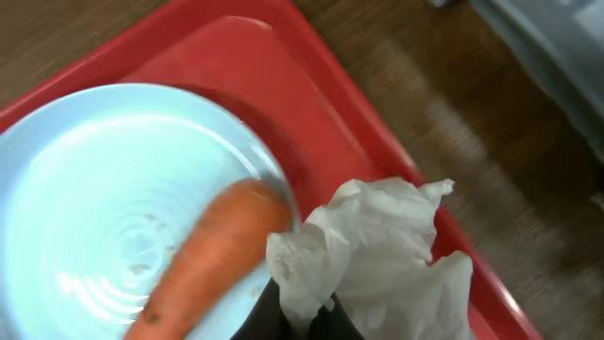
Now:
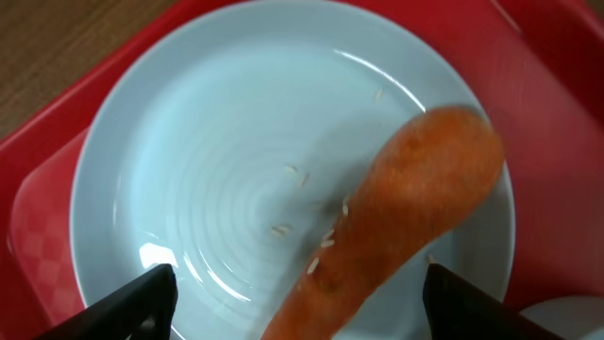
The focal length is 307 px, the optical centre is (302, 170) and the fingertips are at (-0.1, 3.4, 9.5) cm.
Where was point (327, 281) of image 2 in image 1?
[149, 315]
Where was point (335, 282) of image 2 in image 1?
[155, 316]
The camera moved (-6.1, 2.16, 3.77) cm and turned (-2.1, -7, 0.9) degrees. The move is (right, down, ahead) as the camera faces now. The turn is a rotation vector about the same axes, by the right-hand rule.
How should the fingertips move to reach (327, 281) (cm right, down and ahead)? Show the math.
Same point in image 1: (149, 315)
Lens distortion: small
Without the rotation = (149, 315) rotated by (2.1, 7, -0.9) degrees = (197, 297)
Shift in x = 197 − 327 = -130 px
Pixels from centre = 197 − 302 = -105 px
Depth = (focal length × move right − pixels from centre × move ahead) ÷ shift = (307 × (-6.1) − (-105) × 3.77) ÷ (-130) = (-1872.7 − (-395.85)) ÷ (-130) = -1476.85 ÷ (-130) = 11.4 cm
Right of the camera = (x − centre x) × depth ÷ focal length = (327 − 302) × 11.4 ÷ 307 = 0.9 cm
Down from the camera = (y − centre y) × depth ÷ focal length = (281 − 170) × 11.4 ÷ 307 = 4.1 cm
Offset = (right, down, depth) − fingertips = (0.9, 4.1, 11.4) − (-0.1, 3.4, 9.5) = (1.0, 0.7, 1.9) cm
Would the fingertips close on that exact spot? maybe
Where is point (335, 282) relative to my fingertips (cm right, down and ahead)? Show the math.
Same point in image 1: (155, 316)
Lens distortion: small
Without the rotation = (155, 316) rotated by (2.1, 7, -0.9) degrees = (203, 298)
Shift in x = 203 − 335 = -132 px
Pixels from centre = 203 − 302 = -99 px
Depth = (focal length × move right − pixels from centre × move ahead) ÷ shift = (307 × (-6.1) − (-99) × 3.77) ÷ (-132) = (-1872.7 − (-373.23)) ÷ (-132) = -1499.47 ÷ (-132) = 11.4 cm
Right of the camera = (x − centre x) × depth ÷ focal length = (335 − 302) × 11.4 ÷ 307 = 1.2 cm
Down from the camera = (y − centre y) × depth ÷ focal length = (282 − 170) × 11.4 ÷ 307 = 4.2 cm
Offset = (right, down, depth) − fingertips = (1.2, 4.2, 11.4) − (-0.1, 3.4, 9.5) = (1.3, 0.8, 1.9) cm
Would the fingertips close on that exact spot? maybe
